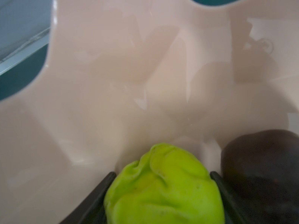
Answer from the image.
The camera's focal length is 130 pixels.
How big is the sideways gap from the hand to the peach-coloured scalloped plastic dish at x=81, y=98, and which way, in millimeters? Left by 49 mm
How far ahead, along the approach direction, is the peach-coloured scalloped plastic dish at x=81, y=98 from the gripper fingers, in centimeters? Approx. 1.2 cm
